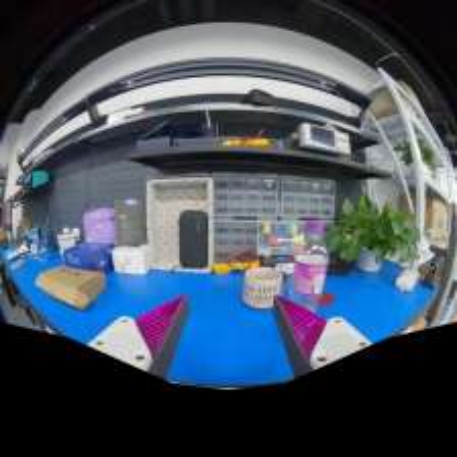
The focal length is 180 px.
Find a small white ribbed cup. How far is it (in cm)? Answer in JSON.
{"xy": [262, 286], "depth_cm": 39.0}
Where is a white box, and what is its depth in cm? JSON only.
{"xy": [131, 260], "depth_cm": 58.5}
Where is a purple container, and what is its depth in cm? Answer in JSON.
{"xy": [100, 227], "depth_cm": 63.1}
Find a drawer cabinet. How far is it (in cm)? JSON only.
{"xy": [245, 215], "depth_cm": 72.2}
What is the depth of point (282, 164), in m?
0.793
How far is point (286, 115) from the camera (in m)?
0.625
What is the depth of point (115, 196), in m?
0.851
